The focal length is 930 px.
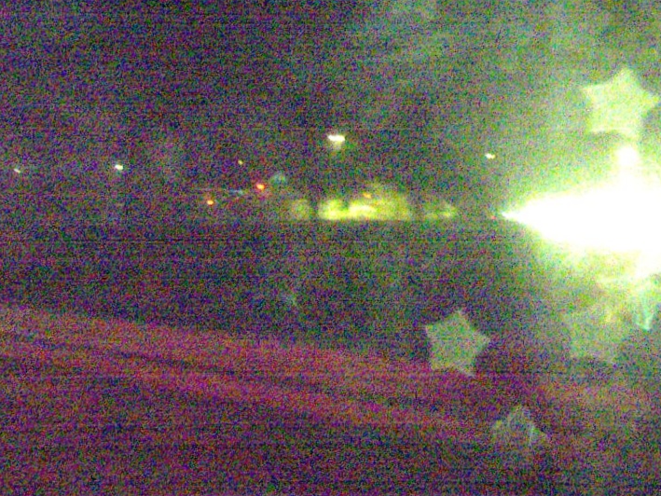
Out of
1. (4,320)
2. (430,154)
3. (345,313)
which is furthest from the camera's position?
(430,154)

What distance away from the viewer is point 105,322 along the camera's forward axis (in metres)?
11.6

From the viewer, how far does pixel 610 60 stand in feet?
99.8

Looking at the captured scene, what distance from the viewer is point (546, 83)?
3432 cm

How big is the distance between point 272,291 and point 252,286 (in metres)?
1.61

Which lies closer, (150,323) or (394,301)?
(150,323)

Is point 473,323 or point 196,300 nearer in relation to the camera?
point 473,323

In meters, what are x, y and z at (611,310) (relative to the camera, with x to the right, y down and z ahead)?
(3.71, 0.79, 12.29)

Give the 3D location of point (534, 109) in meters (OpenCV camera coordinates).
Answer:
(7.18, -4.72, 32.23)

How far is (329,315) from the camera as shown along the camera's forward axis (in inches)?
475

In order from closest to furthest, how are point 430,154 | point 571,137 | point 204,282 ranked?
point 204,282 < point 571,137 < point 430,154

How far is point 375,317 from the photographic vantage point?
11.9 metres

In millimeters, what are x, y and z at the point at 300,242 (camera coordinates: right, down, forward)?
(-1045, -179, 33450)

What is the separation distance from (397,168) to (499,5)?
84.5 ft

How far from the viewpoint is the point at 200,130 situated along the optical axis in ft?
60.2

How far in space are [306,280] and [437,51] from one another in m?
13.7

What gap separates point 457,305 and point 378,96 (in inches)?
430

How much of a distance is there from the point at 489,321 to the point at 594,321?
1285mm

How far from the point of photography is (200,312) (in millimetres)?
12606

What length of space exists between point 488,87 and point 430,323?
64.7ft

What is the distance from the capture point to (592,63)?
101ft

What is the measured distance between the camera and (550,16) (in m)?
34.2

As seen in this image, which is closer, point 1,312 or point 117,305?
point 1,312
